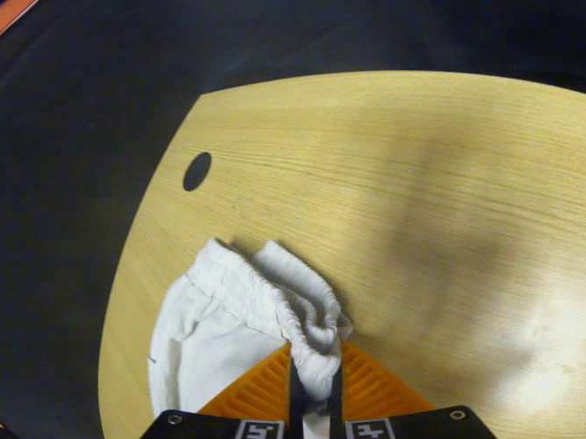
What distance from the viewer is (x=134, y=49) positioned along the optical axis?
0.973 feet

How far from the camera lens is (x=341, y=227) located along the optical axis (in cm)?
19.1

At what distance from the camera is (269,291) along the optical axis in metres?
0.16

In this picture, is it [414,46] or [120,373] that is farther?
[414,46]

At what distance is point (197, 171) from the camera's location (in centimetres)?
33.8

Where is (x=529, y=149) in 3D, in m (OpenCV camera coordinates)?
(0.152, -0.053, 0.129)

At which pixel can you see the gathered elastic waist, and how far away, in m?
(291, 302), 0.152 m

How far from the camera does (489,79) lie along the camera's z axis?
6.37 inches

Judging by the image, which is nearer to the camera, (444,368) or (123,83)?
(444,368)

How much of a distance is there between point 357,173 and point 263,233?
0.09m

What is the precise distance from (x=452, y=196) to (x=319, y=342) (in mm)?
123

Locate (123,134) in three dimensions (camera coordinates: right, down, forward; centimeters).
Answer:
(-25.8, -14.6, 35.3)

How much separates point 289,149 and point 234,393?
224 millimetres

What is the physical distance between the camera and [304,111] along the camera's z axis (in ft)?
0.88

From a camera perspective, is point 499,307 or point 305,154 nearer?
point 499,307

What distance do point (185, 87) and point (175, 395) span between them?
0.48 meters

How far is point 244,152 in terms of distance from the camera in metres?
0.29

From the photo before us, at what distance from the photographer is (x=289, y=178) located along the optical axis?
23.8 cm
